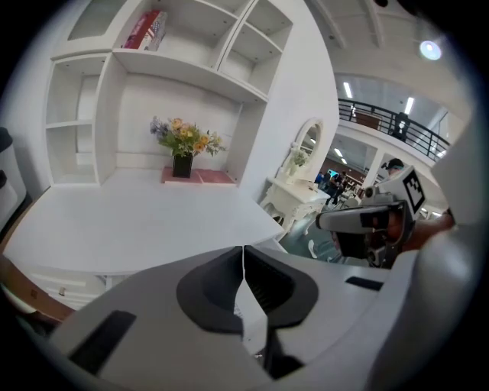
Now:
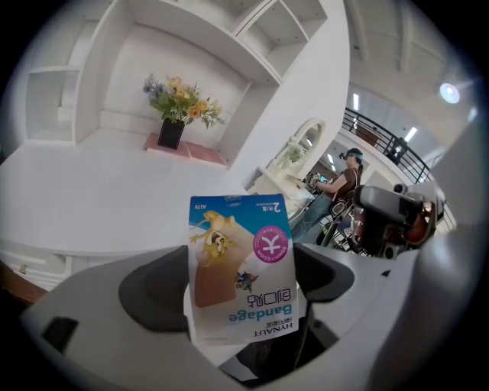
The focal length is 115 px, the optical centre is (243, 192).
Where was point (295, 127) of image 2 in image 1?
[293, 133]
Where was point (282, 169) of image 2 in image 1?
[290, 175]
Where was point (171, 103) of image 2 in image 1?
[178, 141]
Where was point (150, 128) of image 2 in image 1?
[163, 163]
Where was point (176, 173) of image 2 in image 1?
[193, 199]
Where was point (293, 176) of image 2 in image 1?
[303, 179]
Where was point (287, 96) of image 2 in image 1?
[278, 106]
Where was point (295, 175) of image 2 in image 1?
[305, 178]
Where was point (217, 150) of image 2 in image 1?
[225, 171]
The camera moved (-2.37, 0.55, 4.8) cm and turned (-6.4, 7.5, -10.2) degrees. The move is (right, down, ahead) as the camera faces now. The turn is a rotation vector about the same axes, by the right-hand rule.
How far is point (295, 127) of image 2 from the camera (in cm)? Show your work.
In image 1: (293, 133)
Lens distortion: too large to triangulate
Depth ≈ 100.0 cm
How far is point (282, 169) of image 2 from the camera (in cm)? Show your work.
In image 1: (290, 175)
Lens distortion: small
Corrected for the turn = (290, 175) rotated by (6.4, -7.5, 10.2) degrees = (277, 170)
Shift in x = 277 − 282 = -5 px, too small to triangulate
Depth ≈ 115.1 cm
